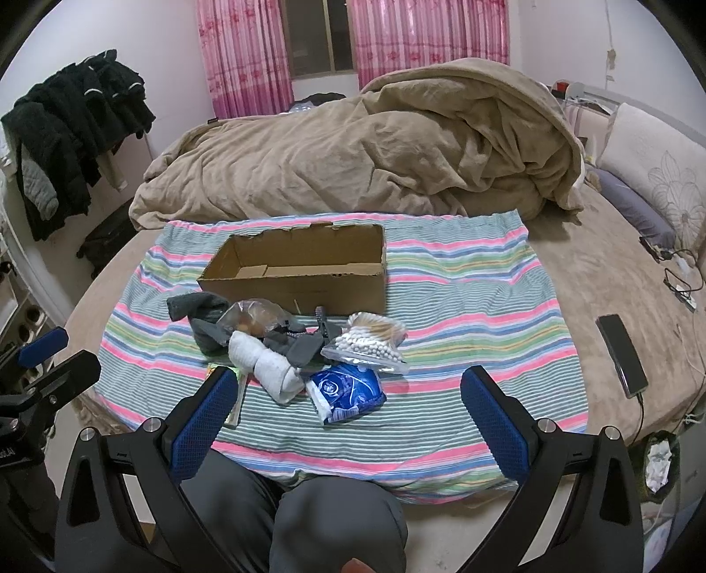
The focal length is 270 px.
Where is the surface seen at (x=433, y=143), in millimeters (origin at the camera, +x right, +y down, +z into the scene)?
(160, -276, 445)

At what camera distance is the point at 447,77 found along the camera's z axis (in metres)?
0.365

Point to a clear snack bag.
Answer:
[256,315]

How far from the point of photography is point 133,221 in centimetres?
72.1

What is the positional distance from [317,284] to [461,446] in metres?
0.244

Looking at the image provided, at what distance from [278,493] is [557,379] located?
36.6 centimetres

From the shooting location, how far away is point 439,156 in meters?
0.453

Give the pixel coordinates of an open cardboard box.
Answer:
[300, 273]

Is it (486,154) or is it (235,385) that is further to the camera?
(486,154)

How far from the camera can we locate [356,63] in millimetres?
1993

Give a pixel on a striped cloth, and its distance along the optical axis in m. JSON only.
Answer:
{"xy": [463, 309], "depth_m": 0.340}

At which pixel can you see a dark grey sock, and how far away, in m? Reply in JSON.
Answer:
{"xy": [194, 309], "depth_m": 0.273}

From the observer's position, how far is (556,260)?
461mm

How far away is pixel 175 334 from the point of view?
346 mm

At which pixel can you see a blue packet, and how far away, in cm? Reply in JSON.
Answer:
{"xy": [349, 388], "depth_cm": 26.4}

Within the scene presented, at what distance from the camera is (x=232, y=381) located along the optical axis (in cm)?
10.4

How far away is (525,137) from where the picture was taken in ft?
1.205

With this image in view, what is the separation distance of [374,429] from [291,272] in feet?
0.912

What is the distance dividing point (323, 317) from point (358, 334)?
0.195ft

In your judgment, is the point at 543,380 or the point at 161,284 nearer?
the point at 543,380

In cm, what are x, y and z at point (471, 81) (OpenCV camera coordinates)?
(22.0, -37.1, 34.3)

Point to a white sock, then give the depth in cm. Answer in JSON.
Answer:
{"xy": [269, 364], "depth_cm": 26.0}

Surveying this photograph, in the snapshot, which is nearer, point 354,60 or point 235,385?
point 235,385
